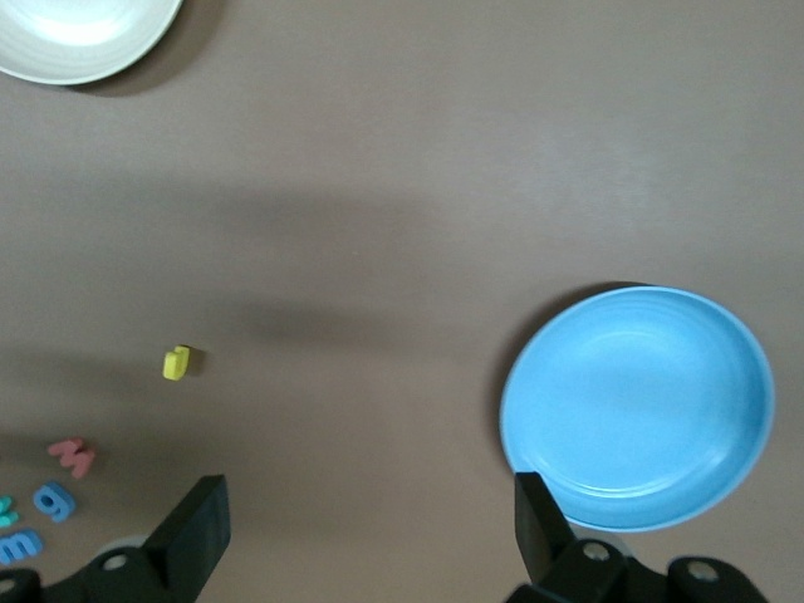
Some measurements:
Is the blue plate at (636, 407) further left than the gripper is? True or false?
False

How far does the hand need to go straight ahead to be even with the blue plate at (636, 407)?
Roughly 208 mm

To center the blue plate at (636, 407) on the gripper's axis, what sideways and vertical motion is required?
Right by 194 mm / down by 46 mm

